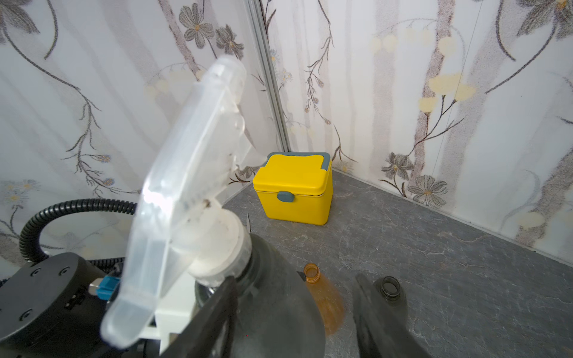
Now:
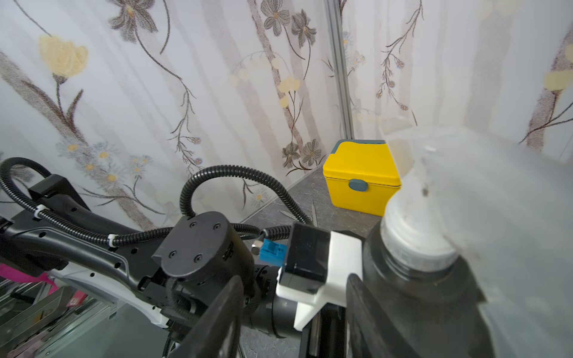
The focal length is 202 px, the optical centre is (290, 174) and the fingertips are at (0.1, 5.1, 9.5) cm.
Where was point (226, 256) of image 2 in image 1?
[72, 304]
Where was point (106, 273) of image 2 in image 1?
out of view
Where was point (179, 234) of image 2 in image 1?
[15, 287]
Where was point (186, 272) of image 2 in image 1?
[4, 336]
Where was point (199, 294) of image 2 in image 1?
[41, 354]
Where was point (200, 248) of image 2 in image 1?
[34, 301]
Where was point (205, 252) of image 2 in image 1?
[38, 306]
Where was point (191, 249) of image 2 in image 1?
[23, 303]
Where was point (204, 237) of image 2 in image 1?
[45, 286]
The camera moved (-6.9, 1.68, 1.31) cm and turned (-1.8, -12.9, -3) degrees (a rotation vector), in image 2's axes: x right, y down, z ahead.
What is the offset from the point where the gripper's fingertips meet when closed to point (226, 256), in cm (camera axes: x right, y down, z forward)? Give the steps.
In image 1: (72, 304)
Lens distortion: small
Corrected for the turn = (72, 304) rotated by (1.8, 12.9, 3) degrees = (150, 265)
Shift in x = 150 - 226 = -76 px
Pixels from centre = 150 - 290 = -140 px
Depth = (focal length * move right - pixels from centre * move ahead) / shift = (202 * (-6.9) - (-140) * 1.31) / (-76) = (-1393.8 - (-183.4)) / (-76) = -1210.4 / (-76) = 15.9 cm
Right of the camera ≈ -5.0 cm
Down from the camera ≈ 6.1 cm
Offset = (right, down, depth) - fingertips = (-5.0, 6.1, 15.9) - (0.1, 5.1, 9.5) = (-5.1, 1.0, 6.4) cm
Would the fingertips close on that exact spot? no
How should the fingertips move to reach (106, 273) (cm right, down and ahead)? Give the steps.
In image 1: out of view, so can't triangulate
Depth ≈ 23.5 cm
Right of the camera ≈ -21.4 cm
Down from the camera ≈ 10.8 cm
Offset = (right, down, depth) - fingertips = (-21.4, 10.8, 23.5) - (0.1, 5.1, 9.5) = (-21.5, 5.7, 14.0) cm
Would the fingertips close on that exact spot? no
